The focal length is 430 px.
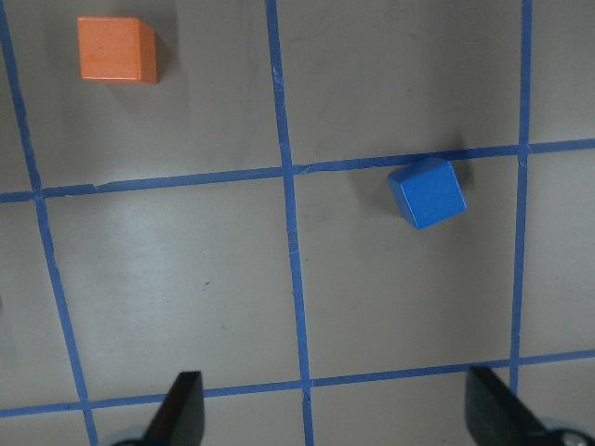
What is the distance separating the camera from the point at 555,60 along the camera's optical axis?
413 mm

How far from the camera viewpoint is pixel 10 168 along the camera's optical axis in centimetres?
41.4

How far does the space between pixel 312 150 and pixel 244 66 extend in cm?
10.2

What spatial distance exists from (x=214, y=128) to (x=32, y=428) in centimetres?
39.6

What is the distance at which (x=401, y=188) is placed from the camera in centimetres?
38.8

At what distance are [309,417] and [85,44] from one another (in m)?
0.44

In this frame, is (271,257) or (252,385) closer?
(271,257)

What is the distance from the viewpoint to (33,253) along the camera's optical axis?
1.423ft

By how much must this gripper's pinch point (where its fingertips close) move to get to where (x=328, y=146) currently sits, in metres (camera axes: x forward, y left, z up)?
(0.263, -0.014, 0.133)

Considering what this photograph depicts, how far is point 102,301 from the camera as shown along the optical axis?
17.67 inches

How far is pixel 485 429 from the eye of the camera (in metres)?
0.13

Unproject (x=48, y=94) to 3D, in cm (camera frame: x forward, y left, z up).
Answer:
(40.0, 23.8, 11.8)

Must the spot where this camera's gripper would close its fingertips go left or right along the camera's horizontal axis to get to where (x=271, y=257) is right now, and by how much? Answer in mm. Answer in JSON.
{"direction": "left", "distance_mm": 43}

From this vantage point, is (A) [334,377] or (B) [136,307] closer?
(B) [136,307]

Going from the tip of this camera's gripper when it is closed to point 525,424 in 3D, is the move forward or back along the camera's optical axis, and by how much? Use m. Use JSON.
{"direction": "back", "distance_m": 0.049}

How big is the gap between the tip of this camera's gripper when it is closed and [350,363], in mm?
336

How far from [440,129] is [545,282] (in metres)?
0.21

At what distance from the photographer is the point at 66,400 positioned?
0.47 m

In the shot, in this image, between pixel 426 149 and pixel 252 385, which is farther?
pixel 252 385

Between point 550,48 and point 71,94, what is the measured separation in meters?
0.46

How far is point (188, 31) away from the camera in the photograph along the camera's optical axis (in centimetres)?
39.3

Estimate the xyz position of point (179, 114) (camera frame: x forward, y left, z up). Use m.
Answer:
(0.410, 0.117, 0.101)

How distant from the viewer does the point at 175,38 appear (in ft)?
1.29

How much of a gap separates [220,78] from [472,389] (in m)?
0.35

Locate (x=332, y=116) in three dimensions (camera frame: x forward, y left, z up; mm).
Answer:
(416, -28, 100)
